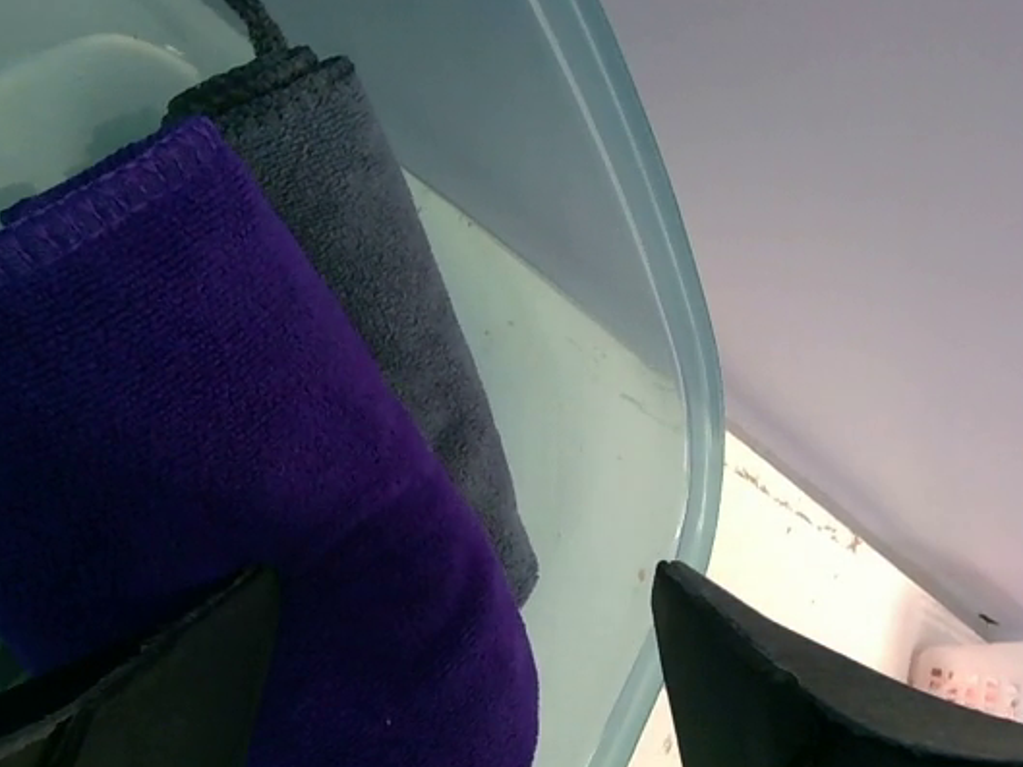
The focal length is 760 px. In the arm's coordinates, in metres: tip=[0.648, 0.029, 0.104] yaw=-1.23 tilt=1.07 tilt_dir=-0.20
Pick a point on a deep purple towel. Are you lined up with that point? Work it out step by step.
Deep purple towel: at (136, 406)
Where the gripper would land if lowered straight down: (437, 570)
Gap right in the picture ≈ -0.058 m
Gap up in the picture ≈ 0.030 m
Picture right, in the arm's axes = (cos(yaw), sin(yaw)) = (cos(-1.23), sin(-1.23)) = (0.334, -0.942)
Picture up, in the arm's axes = (-sin(yaw), cos(yaw)) = (0.942, 0.334)
Move = gap right * picture right + gap up * picture up = -0.058 * (0.334, -0.942) + 0.030 * (0.942, 0.334) = (0.009, 0.065) m
Goal = tip + move = (0.648, 0.029) + (0.009, 0.065) = (0.657, 0.094) m
Distance to move = sqrt(0.009^2 + 0.065^2) = 0.066 m
Lined up (within 0.02 m)? 0.066 >= 0.02, so no
